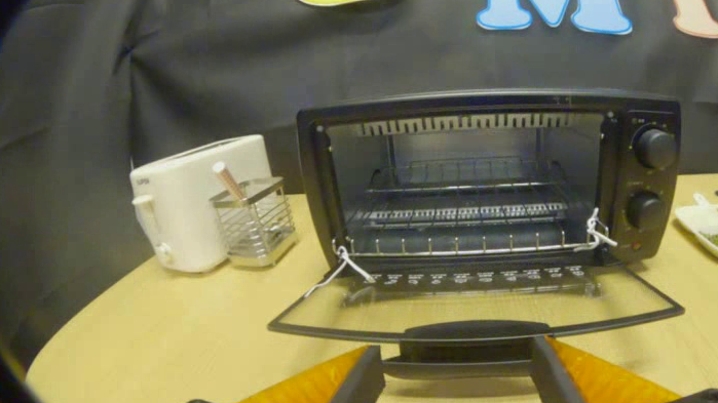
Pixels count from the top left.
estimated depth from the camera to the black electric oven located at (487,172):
487 mm.
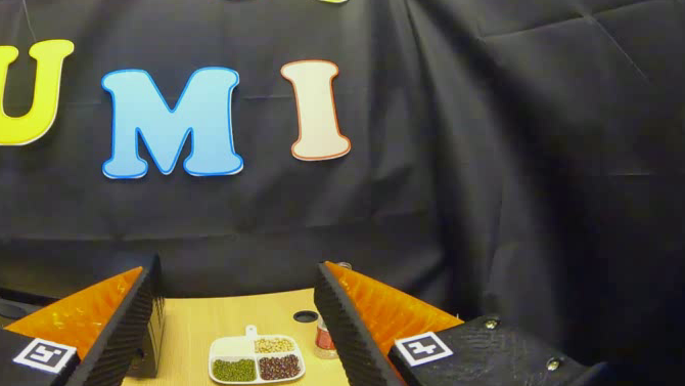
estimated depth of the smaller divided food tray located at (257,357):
484 mm.
